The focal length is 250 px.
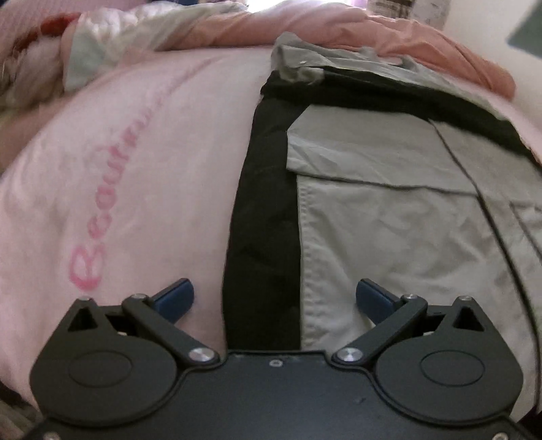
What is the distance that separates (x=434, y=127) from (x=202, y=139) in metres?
0.32

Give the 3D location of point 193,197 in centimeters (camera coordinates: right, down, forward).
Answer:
(-7.3, -2.5, 21.2)

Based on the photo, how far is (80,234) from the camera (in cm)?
17.9

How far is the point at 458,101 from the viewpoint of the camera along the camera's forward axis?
1.124 feet

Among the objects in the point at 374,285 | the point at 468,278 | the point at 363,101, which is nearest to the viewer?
the point at 374,285

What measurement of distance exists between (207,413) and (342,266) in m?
0.14

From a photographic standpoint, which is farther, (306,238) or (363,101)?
(363,101)

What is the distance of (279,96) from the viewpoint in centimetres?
31.2

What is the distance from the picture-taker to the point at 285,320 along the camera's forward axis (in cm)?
14.7

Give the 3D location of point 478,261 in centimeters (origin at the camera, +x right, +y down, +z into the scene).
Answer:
(17.8, 3.2, 17.1)

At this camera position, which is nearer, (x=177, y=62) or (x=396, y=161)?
(x=396, y=161)

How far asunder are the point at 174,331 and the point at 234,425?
4.1 centimetres

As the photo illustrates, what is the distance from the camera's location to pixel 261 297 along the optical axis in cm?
15.5

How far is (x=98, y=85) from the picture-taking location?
0.41 m

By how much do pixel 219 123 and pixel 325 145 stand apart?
0.428ft

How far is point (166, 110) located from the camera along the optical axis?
11.87 inches

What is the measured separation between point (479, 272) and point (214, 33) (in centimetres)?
86.3

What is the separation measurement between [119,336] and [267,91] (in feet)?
1.12

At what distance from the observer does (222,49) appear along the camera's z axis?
548 millimetres

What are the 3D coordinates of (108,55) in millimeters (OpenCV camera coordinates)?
(-487, -493, 477)

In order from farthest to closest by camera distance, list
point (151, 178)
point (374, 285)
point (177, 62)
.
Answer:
1. point (177, 62)
2. point (151, 178)
3. point (374, 285)

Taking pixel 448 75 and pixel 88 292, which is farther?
pixel 448 75

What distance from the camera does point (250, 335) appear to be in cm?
14.1
